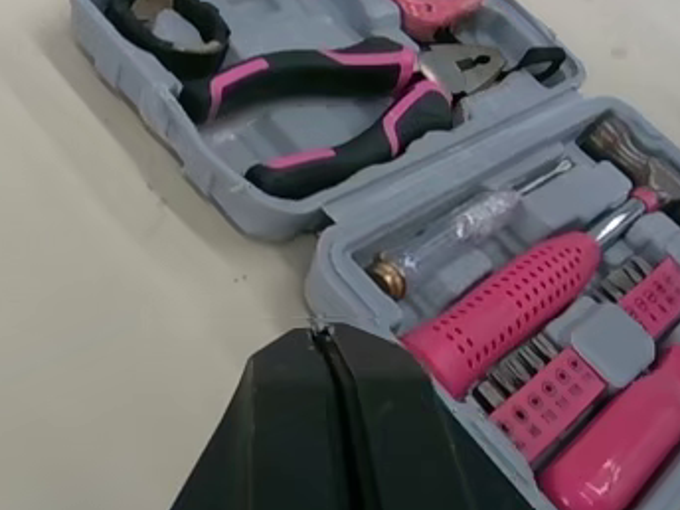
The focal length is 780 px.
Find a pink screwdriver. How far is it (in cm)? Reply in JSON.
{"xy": [457, 344], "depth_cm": 20.5}
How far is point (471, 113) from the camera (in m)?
0.283
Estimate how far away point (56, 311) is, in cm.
19.5
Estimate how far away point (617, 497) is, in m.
0.195
